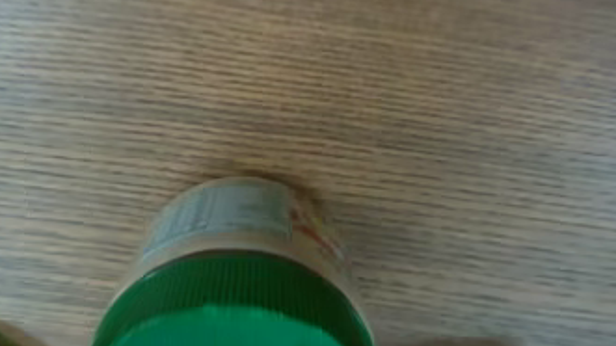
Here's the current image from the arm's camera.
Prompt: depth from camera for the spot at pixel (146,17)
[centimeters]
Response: Estimated at 17.8 cm.

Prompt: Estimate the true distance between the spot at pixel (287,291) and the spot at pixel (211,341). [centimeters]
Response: That's roughly 1.8 cm.

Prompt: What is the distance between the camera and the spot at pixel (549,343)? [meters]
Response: Estimated at 0.217 m.

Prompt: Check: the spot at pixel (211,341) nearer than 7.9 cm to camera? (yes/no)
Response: no

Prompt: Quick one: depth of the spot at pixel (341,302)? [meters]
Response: That's 0.130 m.

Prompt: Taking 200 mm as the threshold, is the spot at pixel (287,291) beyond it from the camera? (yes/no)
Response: no

